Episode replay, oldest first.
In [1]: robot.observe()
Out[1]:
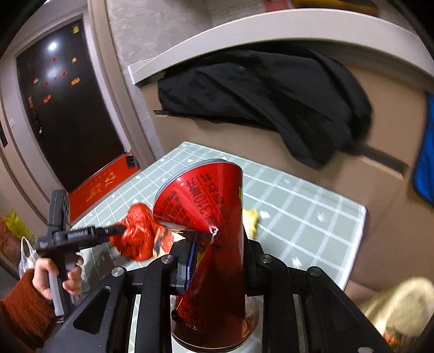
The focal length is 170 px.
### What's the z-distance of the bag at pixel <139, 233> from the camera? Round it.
10 inches.

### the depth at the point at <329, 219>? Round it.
9 inches from the camera.

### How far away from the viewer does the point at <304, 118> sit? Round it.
That's 9 inches.

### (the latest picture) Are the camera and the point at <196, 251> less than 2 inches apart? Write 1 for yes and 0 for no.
0

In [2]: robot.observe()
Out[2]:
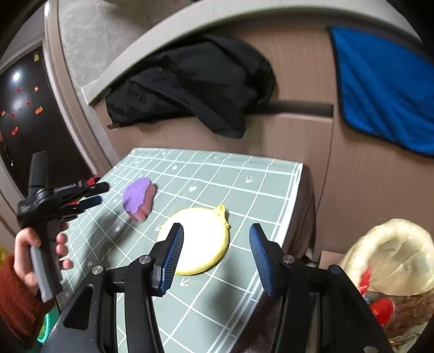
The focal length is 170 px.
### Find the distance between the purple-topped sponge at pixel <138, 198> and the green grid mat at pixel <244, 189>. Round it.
Somewhere around 8 inches.

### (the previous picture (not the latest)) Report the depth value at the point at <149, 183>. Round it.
Close to 18 inches.

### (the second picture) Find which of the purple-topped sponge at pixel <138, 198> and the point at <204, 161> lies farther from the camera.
The point at <204, 161>.

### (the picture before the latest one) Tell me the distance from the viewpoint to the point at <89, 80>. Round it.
49 inches, roughly.

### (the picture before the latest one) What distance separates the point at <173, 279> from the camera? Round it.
Somewhere near 3 inches.

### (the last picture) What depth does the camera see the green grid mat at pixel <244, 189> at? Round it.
About 11 inches.

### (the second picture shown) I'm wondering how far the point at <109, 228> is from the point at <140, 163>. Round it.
About 10 inches apart.

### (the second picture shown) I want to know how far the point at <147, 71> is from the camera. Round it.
Somewhere near 12 inches.

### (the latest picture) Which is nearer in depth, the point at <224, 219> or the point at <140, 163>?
Pretty sure it's the point at <224, 219>.

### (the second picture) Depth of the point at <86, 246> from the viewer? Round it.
10 inches from the camera.

